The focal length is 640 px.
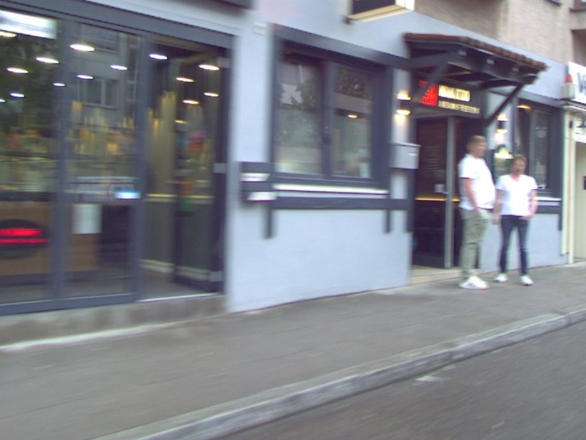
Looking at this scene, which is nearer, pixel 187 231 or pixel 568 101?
pixel 187 231

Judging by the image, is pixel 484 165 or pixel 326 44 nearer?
pixel 326 44

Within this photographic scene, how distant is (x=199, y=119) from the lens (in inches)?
290

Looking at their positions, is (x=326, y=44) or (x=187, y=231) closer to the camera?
(x=326, y=44)

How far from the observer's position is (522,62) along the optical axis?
8.88 metres

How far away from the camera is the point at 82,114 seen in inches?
377

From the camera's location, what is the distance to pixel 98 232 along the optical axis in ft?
22.1

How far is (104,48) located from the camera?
286 inches

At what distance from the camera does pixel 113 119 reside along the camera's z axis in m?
8.85

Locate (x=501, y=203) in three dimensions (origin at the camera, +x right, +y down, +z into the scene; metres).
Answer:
(2.79, -0.23, 8.84)

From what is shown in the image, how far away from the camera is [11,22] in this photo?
15.4 feet

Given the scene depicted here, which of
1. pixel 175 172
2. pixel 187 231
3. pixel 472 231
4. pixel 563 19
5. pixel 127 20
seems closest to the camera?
pixel 127 20

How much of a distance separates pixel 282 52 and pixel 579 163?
26.1 ft

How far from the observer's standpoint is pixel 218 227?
6362 mm

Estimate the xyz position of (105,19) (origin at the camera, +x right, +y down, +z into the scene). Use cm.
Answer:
(-158, -161, 520)

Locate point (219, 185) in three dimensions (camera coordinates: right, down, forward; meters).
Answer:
(-0.73, -0.33, 6.30)

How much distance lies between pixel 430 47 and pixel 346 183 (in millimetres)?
2279

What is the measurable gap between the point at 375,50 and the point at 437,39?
0.84 meters

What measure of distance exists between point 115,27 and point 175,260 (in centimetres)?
265

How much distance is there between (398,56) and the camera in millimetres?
7924

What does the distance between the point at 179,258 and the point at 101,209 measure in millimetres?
994

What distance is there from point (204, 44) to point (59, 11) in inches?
73.9

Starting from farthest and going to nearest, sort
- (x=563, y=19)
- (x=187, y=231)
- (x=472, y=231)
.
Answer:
(x=563, y=19) > (x=472, y=231) > (x=187, y=231)
